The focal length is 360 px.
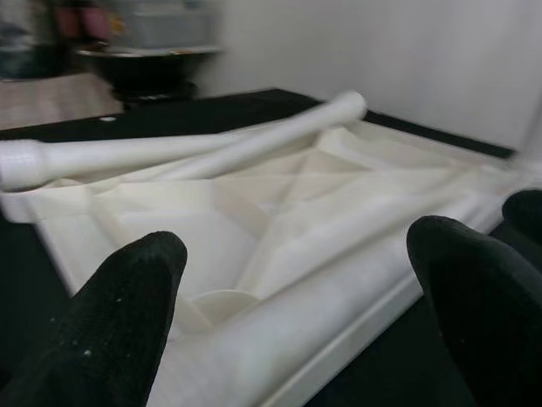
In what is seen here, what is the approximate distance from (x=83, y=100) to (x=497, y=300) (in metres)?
1.221

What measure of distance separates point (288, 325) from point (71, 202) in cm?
27.1

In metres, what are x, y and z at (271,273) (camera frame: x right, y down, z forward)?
(0.001, 0.057, 0.287)

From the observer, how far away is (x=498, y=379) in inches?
2.58

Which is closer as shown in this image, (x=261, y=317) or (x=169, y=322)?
(x=169, y=322)

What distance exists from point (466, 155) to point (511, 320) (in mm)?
474

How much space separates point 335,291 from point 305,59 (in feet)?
2.467

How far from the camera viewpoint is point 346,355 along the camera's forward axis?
9.23 inches

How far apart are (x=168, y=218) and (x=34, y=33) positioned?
0.944 metres

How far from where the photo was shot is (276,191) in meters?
0.403

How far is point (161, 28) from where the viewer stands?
0.892 metres

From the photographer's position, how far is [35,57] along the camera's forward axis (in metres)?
0.971

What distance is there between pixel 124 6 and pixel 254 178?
0.708 metres

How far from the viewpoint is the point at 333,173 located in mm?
446

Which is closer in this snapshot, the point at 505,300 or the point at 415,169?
the point at 505,300

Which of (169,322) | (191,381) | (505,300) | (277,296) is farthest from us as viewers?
(277,296)

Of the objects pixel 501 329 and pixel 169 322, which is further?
pixel 169 322

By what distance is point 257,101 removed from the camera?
0.814m

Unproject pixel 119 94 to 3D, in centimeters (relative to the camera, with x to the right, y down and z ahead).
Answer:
(-41.1, -29.4, 95.7)

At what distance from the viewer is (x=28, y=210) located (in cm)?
34.7

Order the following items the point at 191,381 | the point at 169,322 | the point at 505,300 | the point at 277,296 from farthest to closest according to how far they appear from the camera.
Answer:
the point at 277,296, the point at 191,381, the point at 169,322, the point at 505,300

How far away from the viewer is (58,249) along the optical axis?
0.285 meters

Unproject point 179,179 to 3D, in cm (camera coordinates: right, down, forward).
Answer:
(-10.4, -2.7, 40.4)
